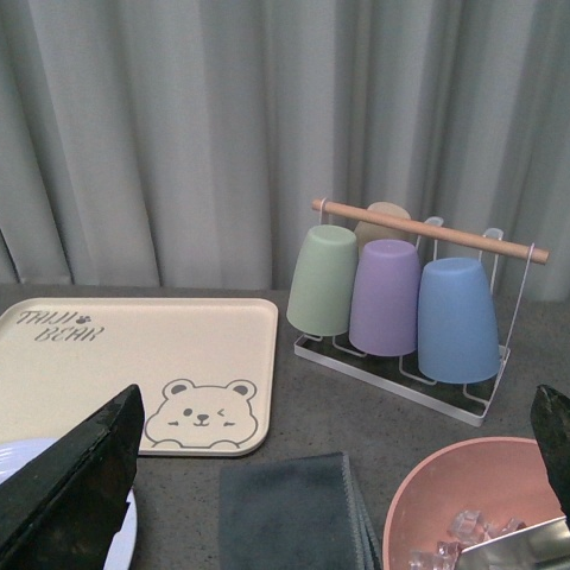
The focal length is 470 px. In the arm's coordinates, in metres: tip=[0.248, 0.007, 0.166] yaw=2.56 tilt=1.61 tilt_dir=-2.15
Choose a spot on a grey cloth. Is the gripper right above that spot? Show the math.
Grey cloth: at (289, 515)
Going straight down, the gripper lands: below the picture
Error right in the picture ~ -0.017 m
Error up in the picture ~ 0.172 m
Picture right, in the arm's axes = (cos(yaw), sin(yaw)) = (cos(2.56), sin(2.56)) = (-0.836, 0.549)
Picture up, in the arm's axes = (-sin(yaw), cos(yaw)) = (-0.549, -0.836)
Move = error right * picture right + error up * picture up = -0.017 * (-0.836, 0.549) + 0.172 * (-0.549, -0.836) = (-0.080, -0.153) m
Goal = tip + move = (0.248, 0.007) + (-0.080, -0.153) = (0.168, -0.146) m
Length of the move = sqrt((-0.080)**2 + (-0.153)**2) = 0.173 m
Lined up (within 0.02 m)? 0.173 >= 0.02, so no
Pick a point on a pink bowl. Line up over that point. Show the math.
Pink bowl: at (466, 504)
Going straight down, the gripper lands: below the picture
Error right in the picture ~ 0.114 m
Error up in the picture ~ 0.154 m
Picture right, in the arm's axes = (cos(yaw), sin(yaw)) = (cos(2.56), sin(2.56)) = (-0.836, 0.549)
Picture up, in the arm's axes = (-sin(yaw), cos(yaw)) = (-0.549, -0.836)
Move = error right * picture right + error up * picture up = 0.114 * (-0.836, 0.549) + 0.154 * (-0.549, -0.836) = (-0.180, -0.066) m
Goal = tip + move = (0.248, 0.007) + (-0.180, -0.066) = (0.068, -0.059) m
Length of the move = sqrt((-0.180)**2 + (-0.066)**2) = 0.192 m
Lined up before the move (within 0.02 m)? 0.192 >= 0.02, so no
